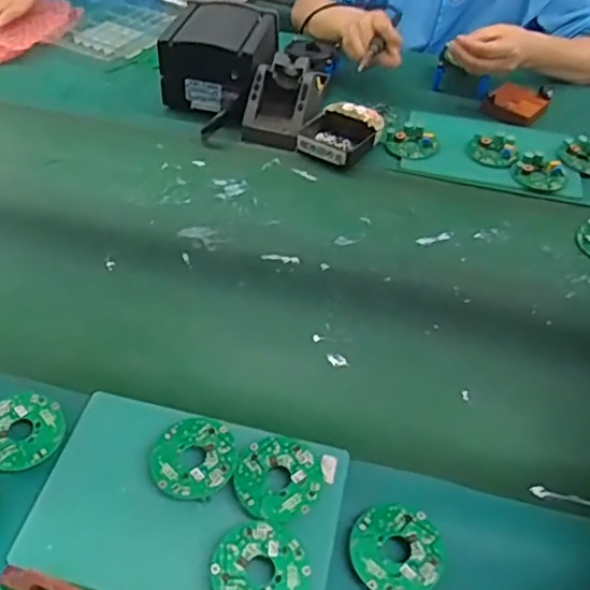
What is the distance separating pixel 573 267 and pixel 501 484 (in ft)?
0.907

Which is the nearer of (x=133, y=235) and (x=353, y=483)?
(x=353, y=483)

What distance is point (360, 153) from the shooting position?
31.96 inches

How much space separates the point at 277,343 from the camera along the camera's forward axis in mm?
617

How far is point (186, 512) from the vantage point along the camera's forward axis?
485mm

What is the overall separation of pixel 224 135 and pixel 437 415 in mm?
441

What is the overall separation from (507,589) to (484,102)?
2.099 feet

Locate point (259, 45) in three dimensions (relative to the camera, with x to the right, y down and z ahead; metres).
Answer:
(-0.045, -0.318, 0.810)

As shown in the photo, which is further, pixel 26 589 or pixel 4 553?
pixel 4 553

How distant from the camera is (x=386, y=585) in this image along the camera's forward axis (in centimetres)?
45.5

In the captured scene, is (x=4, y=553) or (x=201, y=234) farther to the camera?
(x=201, y=234)

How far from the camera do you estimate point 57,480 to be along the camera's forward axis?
19.50 inches

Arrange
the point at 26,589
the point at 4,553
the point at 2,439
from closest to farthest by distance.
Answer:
the point at 26,589
the point at 4,553
the point at 2,439

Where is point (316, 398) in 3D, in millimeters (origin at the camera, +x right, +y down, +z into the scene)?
(19, 92, 587)

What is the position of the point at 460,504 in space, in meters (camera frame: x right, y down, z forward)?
(0.125, 0.157, 0.499)

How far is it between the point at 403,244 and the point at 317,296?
127mm

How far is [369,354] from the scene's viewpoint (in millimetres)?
606

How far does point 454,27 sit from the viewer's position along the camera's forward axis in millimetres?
1043

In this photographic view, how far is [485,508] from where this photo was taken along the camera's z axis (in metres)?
0.500

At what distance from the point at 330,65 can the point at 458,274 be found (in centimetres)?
40.8

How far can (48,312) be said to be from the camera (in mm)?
620

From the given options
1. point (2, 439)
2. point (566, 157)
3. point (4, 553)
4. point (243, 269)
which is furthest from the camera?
point (566, 157)

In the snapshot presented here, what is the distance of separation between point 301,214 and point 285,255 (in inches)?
2.70
